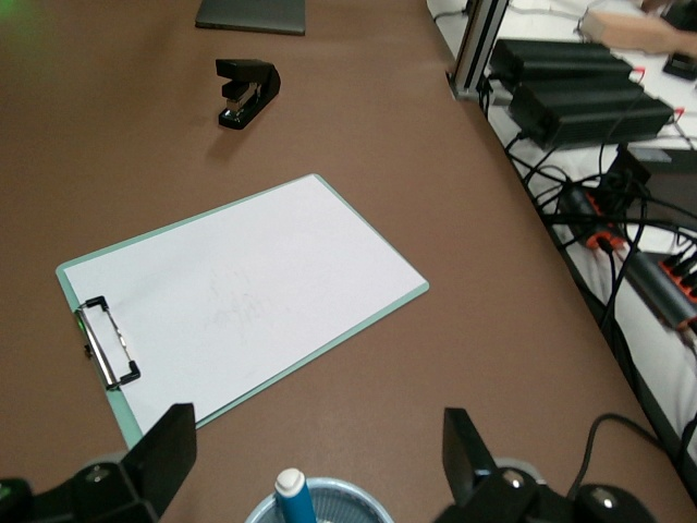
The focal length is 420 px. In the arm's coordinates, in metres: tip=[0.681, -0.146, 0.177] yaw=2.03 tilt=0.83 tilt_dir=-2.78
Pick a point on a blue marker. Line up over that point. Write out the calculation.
Blue marker: at (291, 487)
Spot straight below the gripper: (314, 474)
Error right in the picture ≈ -0.011 m
Error up in the picture ≈ -0.011 m
Picture right, in the arm's axes = (cos(yaw), sin(yaw)) = (cos(2.03), sin(2.03)) = (-0.443, 0.896)
Picture up, in the arm's axes = (-sin(yaw), cos(yaw)) = (-0.896, -0.443)
Move = error right × picture right + error up × picture up = -0.011 × (-0.443, 0.896) + (-0.011) × (-0.896, -0.443) = (0.015, -0.005) m
Target = tip + move = (0.681, -0.146) + (0.015, -0.005) = (0.696, -0.151) m
Length of the move = √(0.015² + (-0.005)²) = 0.016 m
Lined up already (within 0.02 m)? 0.016 < 0.02, so yes
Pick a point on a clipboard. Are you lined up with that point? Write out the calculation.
Clipboard: at (202, 309)
Spot straight below the gripper: (314, 474)
Error right in the picture ≈ -0.108 m
Error up in the picture ≈ 0.165 m
Picture right, in the arm's axes = (cos(yaw), sin(yaw)) = (cos(2.03), sin(2.03)) = (-0.443, 0.896)
Picture up, in the arm's axes = (-sin(yaw), cos(yaw)) = (-0.896, -0.443)
Move = error right × picture right + error up × picture up = -0.108 × (-0.443, 0.896) + 0.165 × (-0.896, -0.443) = (-0.100, -0.170) m
Target = tip + move = (0.681, -0.146) + (-0.100, -0.170) = (0.581, -0.316) m
Length of the move = √((-0.100)² + (-0.170)²) = 0.197 m
Lined up (within 0.02 m)? 0.197 ≥ 0.02, so no
